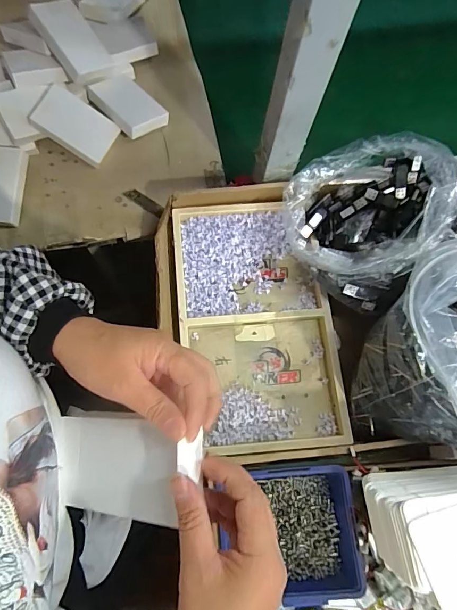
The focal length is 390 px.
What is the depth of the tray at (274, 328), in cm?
50.9
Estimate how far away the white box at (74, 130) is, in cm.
58.2
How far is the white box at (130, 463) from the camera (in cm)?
29.8
